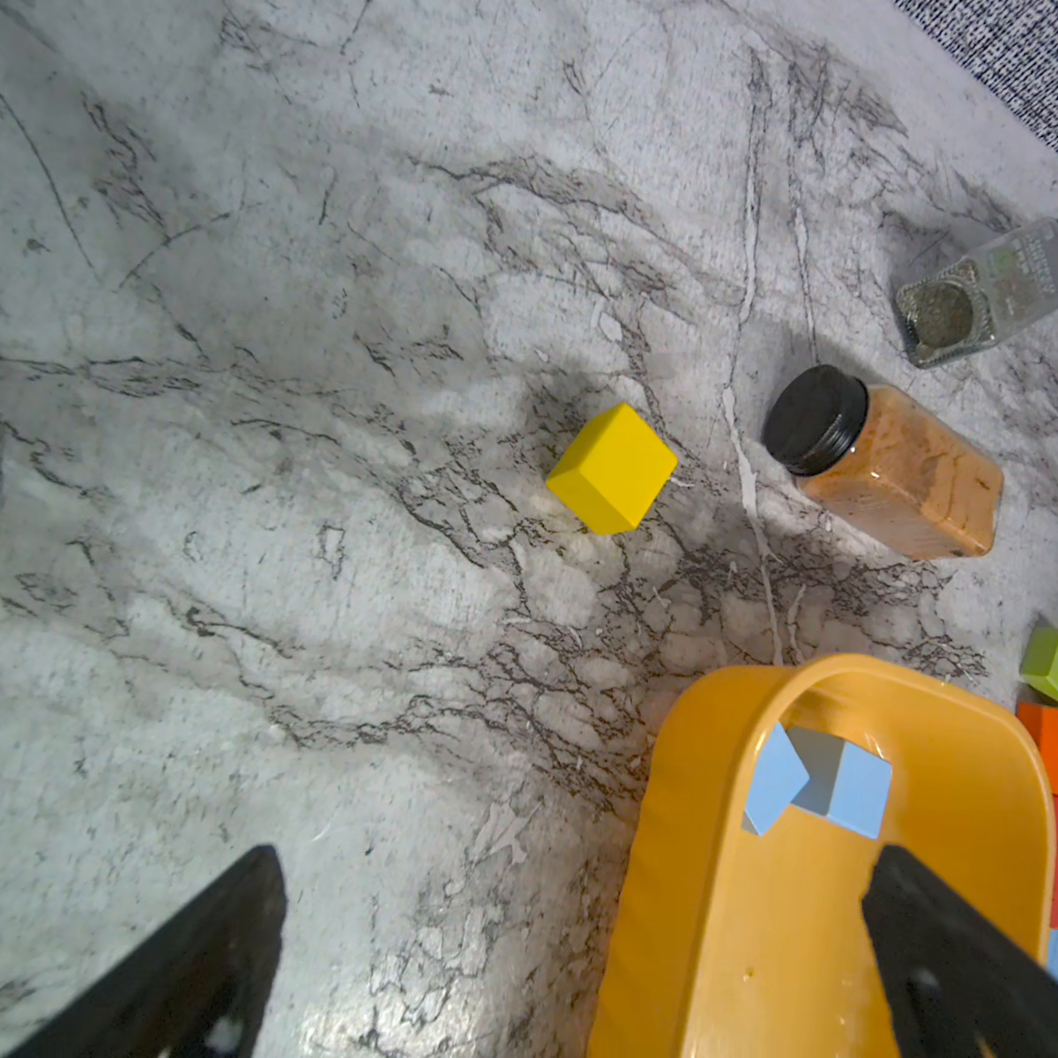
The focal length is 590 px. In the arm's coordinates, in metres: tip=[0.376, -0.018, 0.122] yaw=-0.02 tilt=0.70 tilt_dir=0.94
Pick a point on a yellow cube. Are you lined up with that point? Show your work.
Yellow cube: at (608, 479)
Going straight down, the gripper lands at: (419, 731)
Error right in the image ≈ 0.053 m
Error up in the image ≈ 0.078 m
Image right, in the arm's axes = (cos(yaw), sin(yaw)) = (cos(-0.02), sin(-0.02)) = (1.000, -0.020)
Image up, in the arm's axes = (-sin(yaw), cos(yaw)) = (0.020, 1.000)
Move = error right × image right + error up × image up = 0.053 × (1.000, -0.020) + 0.078 × (0.020, 1.000) = (0.055, 0.077) m
Goal = tip + move = (0.376, -0.018) + (0.055, 0.077) = (0.431, 0.059) m
Distance to move = √(0.055² + 0.077²) = 0.095 m
Lined up (within 0.02 m)? 0.095 ≥ 0.02, so no
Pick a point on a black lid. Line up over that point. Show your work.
Black lid: at (814, 424)
Going straight down, the gripper lands at: (419, 731)
Error right in the image ≈ 0.145 m
Error up in the image ≈ 0.105 m
Image right, in the arm's axes = (cos(yaw), sin(yaw)) = (cos(-0.02), sin(-0.02)) = (1.000, -0.020)
Image up, in the arm's axes = (-sin(yaw), cos(yaw)) = (0.020, 1.000)
Move = error right × image right + error up × image up = 0.145 × (1.000, -0.020) + 0.105 × (0.020, 1.000) = (0.147, 0.102) m
Goal = tip + move = (0.376, -0.018) + (0.147, 0.102) = (0.523, 0.084) m
Distance to move = √(0.147² + 0.102²) = 0.179 m
Lined up before moving (within 0.02 m)? 0.179 ≥ 0.02, so no
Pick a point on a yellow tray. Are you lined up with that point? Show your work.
Yellow tray: at (743, 960)
Going straight down, the gripper lands at: (419, 731)
Error right in the image ≈ 0.131 m
Error up in the image ≈ -0.095 m
Image right, in the arm's axes = (cos(yaw), sin(yaw)) = (cos(-0.02), sin(-0.02)) = (1.000, -0.020)
Image up, in the arm's axes = (-sin(yaw), cos(yaw)) = (0.020, 1.000)
Move = error right × image right + error up × image up = 0.131 × (1.000, -0.020) + (-0.095) × (0.020, 1.000) = (0.129, -0.098) m
Goal = tip + move = (0.376, -0.018) + (0.129, -0.098) = (0.505, -0.116) m
Distance to move = √(0.129² + (-0.098)²) = 0.162 m
Lined up (within 0.02 m)? 0.162 ≥ 0.02, so no
